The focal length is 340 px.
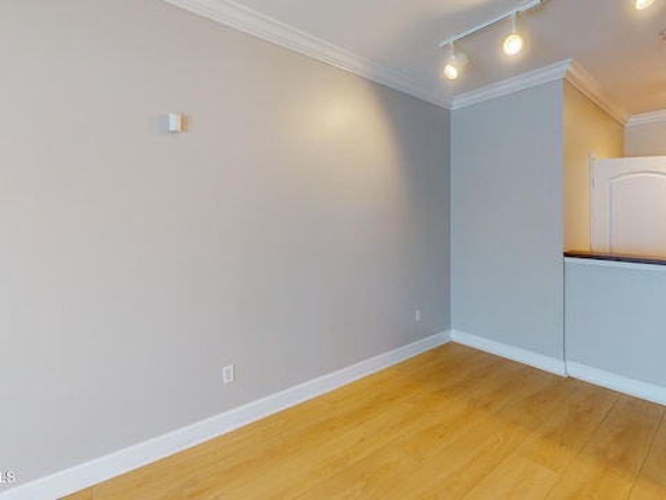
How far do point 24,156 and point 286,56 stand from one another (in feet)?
5.52

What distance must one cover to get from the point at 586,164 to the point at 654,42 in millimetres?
1048

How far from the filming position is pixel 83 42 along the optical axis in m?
1.53

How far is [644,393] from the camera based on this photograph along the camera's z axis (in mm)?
2810

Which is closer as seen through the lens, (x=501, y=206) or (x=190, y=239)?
(x=190, y=239)

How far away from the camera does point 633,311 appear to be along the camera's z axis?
113 inches

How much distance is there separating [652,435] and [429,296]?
5.82 ft

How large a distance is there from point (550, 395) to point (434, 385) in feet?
2.73

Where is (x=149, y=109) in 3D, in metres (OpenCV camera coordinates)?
(-1.00, -0.76, 1.75)

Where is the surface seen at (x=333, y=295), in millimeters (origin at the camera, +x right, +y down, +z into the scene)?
(-15, 359, 2726)

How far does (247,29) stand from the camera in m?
2.10

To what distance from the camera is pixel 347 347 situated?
9.35 ft

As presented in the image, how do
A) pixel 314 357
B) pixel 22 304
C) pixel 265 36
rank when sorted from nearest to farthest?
pixel 22 304 < pixel 265 36 < pixel 314 357

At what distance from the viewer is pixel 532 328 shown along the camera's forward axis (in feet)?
11.0

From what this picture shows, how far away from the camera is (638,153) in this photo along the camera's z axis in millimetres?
4568

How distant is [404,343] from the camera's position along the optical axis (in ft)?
11.1

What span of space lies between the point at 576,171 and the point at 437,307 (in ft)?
5.78

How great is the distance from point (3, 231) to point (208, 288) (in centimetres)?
100

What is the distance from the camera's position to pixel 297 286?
2477 mm

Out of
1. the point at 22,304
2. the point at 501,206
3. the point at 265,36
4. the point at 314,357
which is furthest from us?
the point at 501,206

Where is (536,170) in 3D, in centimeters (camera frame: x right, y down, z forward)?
(177, -71, 323)

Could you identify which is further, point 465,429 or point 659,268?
point 659,268

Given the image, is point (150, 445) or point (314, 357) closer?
point (150, 445)
